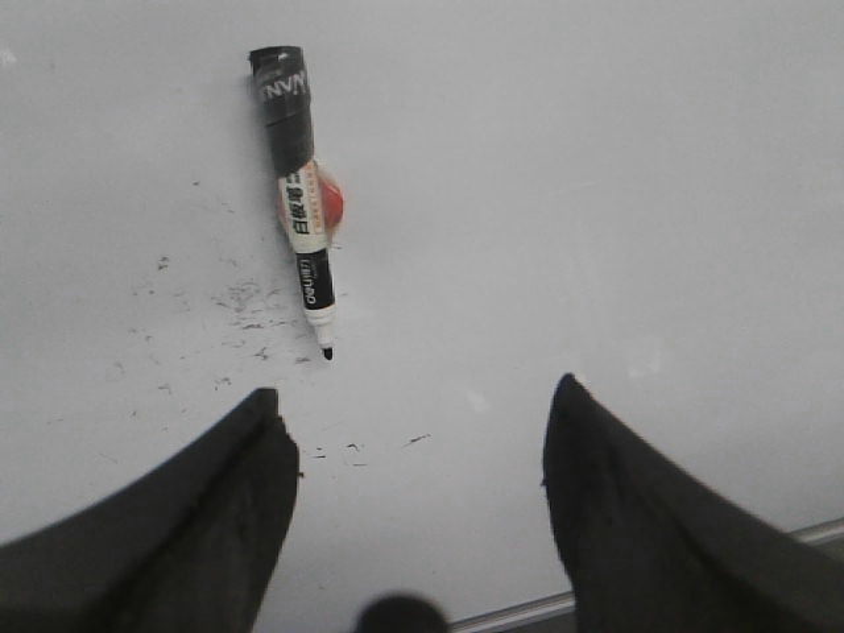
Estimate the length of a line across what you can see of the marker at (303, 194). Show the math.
Physical size ≈ 13.1 cm
Opposite edges: (274, 46), (333, 339)
Size in the image = √((333 − 274)² + (339 − 46)²) = 299 px
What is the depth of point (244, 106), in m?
0.276
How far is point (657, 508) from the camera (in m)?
0.080
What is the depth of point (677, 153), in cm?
31.5
